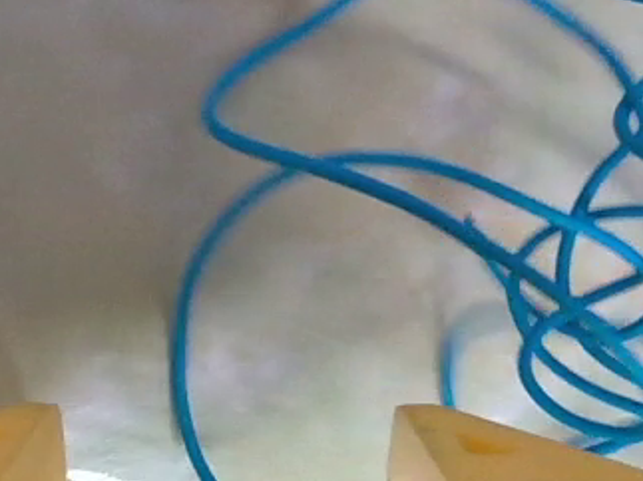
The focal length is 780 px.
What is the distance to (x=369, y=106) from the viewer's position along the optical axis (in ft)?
0.382

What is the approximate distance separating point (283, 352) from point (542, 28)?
0.068 m

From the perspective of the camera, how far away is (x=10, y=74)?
87mm

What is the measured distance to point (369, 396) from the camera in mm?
130

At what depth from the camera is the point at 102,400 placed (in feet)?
0.342

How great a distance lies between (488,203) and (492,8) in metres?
0.032

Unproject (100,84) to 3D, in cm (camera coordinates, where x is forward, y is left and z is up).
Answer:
(9.3, 2.7, 1.9)

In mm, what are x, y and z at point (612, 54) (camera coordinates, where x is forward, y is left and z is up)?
(143, -51, 33)

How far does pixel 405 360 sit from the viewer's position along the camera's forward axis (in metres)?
0.133

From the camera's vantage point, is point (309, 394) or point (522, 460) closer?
point (522, 460)

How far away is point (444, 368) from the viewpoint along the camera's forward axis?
0.453 ft

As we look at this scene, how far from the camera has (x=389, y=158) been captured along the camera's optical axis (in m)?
0.121

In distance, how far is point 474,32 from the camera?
124 mm

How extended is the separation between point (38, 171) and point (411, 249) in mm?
61

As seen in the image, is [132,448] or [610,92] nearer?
[132,448]

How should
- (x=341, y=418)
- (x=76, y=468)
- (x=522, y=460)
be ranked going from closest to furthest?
(x=522, y=460) < (x=76, y=468) < (x=341, y=418)

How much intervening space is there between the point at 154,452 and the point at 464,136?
6.8cm

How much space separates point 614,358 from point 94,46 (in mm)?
112

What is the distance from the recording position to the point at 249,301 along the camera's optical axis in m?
0.113

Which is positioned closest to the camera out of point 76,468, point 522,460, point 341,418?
point 522,460

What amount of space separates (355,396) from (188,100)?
56 mm

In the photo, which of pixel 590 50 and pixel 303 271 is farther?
pixel 590 50

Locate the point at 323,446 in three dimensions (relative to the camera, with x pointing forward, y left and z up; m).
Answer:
(0.127, 0.000, -0.032)
